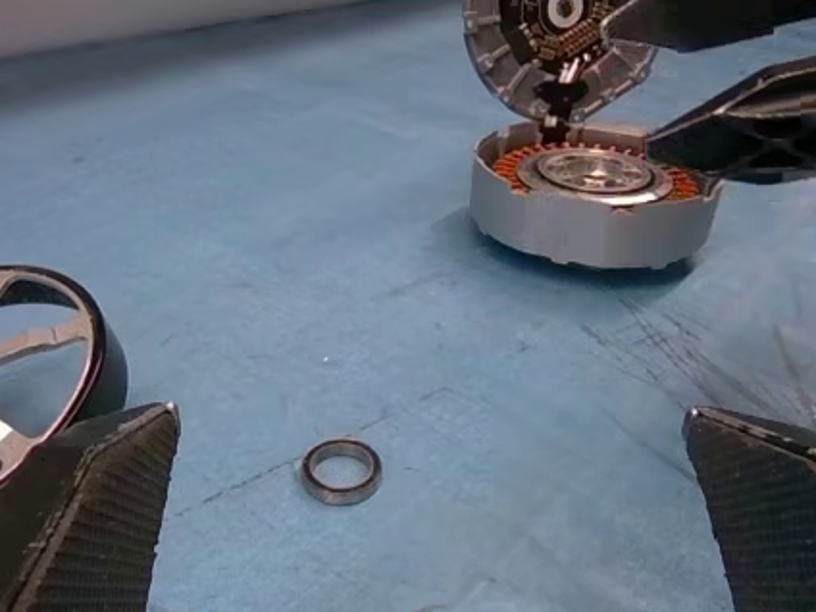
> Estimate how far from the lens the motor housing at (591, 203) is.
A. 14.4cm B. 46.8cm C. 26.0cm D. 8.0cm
C
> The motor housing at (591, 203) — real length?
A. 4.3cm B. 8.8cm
B
